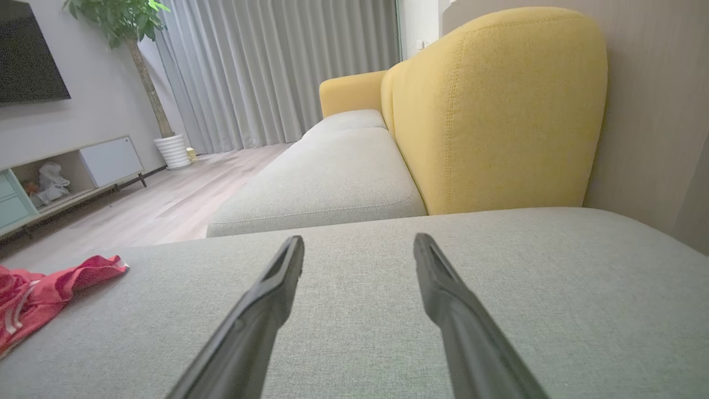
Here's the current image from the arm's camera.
Please tell me the depth of pixel (615, 114) as seen from the camera. Report lengths in centimetres. Answer in a sentence.
Answer:
The depth of pixel (615, 114) is 47.1 centimetres.
Pixel (513, 202) — depth (centimetres)? Answer in a sentence.
Answer:
Pixel (513, 202) sits 54.5 centimetres from the camera.
need distance pixel (513, 202) to pixel (349, 234)
Report lengths in centimetres. Answer in a sentence.
Answer:
The estimated distance from pixel (349, 234) to pixel (513, 202) is 35.3 centimetres.
Pixel (142, 106) vs pixel (371, 120): is the first one nearer the camera? (yes/no)
Answer:
no
